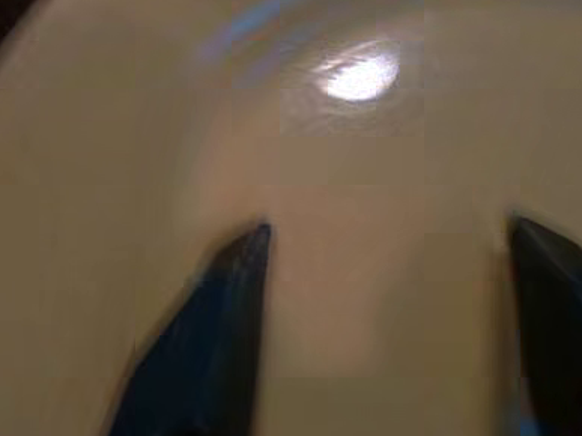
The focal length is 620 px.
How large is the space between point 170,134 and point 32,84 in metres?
0.028

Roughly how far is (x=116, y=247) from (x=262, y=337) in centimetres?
3.8

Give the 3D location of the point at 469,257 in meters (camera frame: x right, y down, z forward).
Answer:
(0.031, 0.007, 0.104)

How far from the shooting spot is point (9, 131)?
10.8 centimetres

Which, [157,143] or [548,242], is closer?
[548,242]

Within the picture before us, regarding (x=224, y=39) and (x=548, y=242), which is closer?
(x=548, y=242)

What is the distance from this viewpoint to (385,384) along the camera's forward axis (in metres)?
0.107

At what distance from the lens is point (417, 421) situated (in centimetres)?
10.4

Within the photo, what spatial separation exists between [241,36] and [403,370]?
0.071 m

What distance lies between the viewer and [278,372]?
103mm

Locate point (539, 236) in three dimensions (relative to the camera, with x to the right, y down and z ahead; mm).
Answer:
(38, 3, 92)

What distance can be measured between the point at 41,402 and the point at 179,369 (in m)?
0.036

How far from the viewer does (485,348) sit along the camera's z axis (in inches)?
3.91

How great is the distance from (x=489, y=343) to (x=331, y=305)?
28mm

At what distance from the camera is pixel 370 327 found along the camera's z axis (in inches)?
4.27

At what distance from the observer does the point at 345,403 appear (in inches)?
4.23

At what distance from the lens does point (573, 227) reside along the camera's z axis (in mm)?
107

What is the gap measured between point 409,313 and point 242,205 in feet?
0.133

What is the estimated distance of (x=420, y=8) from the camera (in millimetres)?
118

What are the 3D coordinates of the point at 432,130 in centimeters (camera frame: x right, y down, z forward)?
(2.7, -1.7, 11.3)
